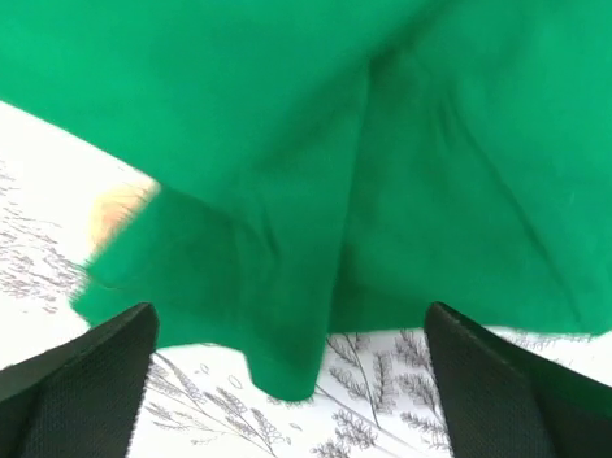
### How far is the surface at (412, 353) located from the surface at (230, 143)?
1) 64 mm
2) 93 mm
2

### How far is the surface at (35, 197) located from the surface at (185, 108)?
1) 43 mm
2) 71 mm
2

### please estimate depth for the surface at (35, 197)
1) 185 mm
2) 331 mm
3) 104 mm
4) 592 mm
1

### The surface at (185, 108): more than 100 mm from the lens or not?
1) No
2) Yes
2

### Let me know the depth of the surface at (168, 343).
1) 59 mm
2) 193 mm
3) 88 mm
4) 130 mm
2

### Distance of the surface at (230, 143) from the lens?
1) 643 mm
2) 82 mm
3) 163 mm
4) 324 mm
3

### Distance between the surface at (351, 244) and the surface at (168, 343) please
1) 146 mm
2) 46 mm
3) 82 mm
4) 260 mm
3

